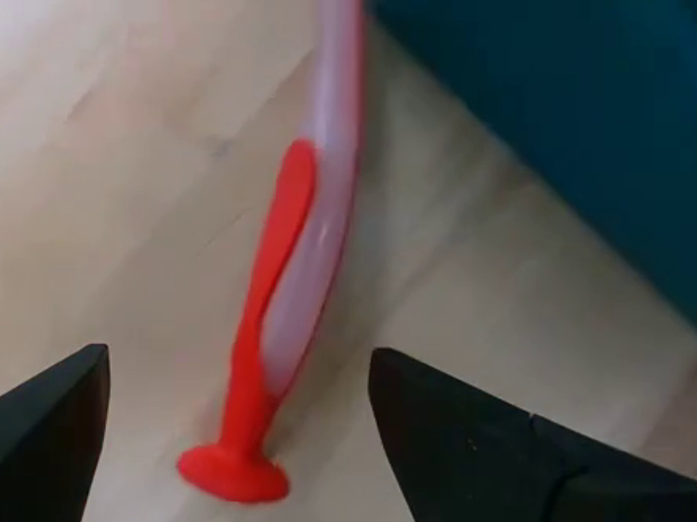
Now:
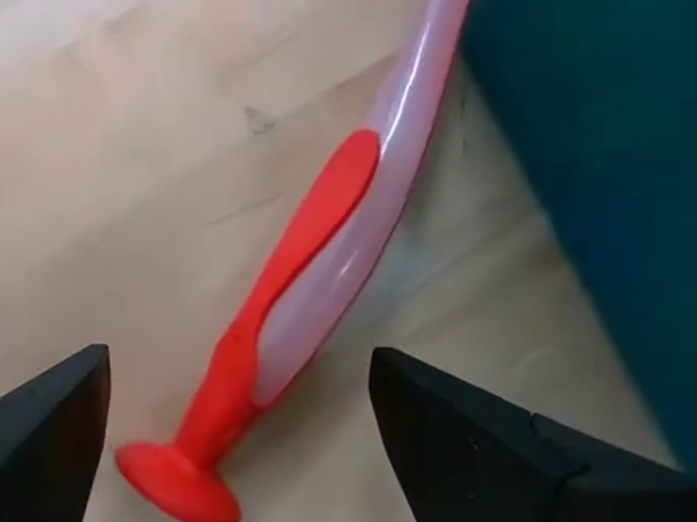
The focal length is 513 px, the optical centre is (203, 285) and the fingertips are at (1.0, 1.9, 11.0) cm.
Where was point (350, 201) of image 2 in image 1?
[303, 205]
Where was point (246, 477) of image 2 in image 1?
[289, 450]
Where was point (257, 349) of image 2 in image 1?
[261, 350]
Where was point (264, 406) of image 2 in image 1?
[280, 394]
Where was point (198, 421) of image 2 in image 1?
[232, 420]
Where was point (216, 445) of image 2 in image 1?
[252, 436]
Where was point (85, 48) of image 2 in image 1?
[60, 138]
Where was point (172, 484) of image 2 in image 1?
[224, 476]
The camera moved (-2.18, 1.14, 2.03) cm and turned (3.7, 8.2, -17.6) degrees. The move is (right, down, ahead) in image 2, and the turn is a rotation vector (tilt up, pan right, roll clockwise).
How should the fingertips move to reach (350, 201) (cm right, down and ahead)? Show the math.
In image 1: (303, 205)
Lens distortion: small
Corrected for the turn = (303, 205) rotated by (-3.7, -8.2, 17.6) degrees = (243, 261)
Disparity in x = 243 - 350 = -107 px
Pixels from centre = 243 - 203 = 40 px
Depth = (focal length * move right - pixels from centre * move ahead) / disparity = (513 * (-2.18) - 40 * 2.03) / (-107) = (-1118.34 - 81.2) / (-107) = -1199.54 / (-107) = 11.2 cm
Right of the camera = (x - centre x) * depth / focal length = (350 - 203) * 11.2 / 513 = 3.2 cm
Down from the camera = (y - centre y) * depth / focal length = (201 - 285) * 11.2 / 513 = -1.8 cm
From the fingertips = (right, down, depth) - fingertips = (3.2, -1.8, 11.2) - (1.0, 1.9, 11.0) = (2.2, -3.7, 0.2) cm
Between the fingers? no
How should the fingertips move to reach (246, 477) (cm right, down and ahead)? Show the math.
In image 1: (289, 450)
Lens distortion: small
Corrected for the turn = (289, 450) rotated by (-3.7, -8.2, 17.6) degrees = (157, 493)
Disparity in x = 157 - 246 = -89 px
Pixels from centre = 157 - 203 = -46 px
Depth = (focal length * move right - pixels from centre * move ahead) / disparity = (513 * (-2.18) - (-46) * 2.03) / (-89) = (-1118.34 - (-93.38)) / (-89) = -1024.96 / (-89) = 11.5 cm
Right of the camera = (x - centre x) * depth / focal length = (246 - 203) * 11.5 / 513 = 1.0 cm
Down from the camera = (y - centre y) * depth / focal length = (477 - 285) * 11.5 / 513 = 4.3 cm
From the fingertips = (right, down, depth) - fingertips = (1.0, 4.3, 11.5) - (1.0, 1.9, 11.0) = (0.0, 2.4, 0.5) cm
Between the fingers? no
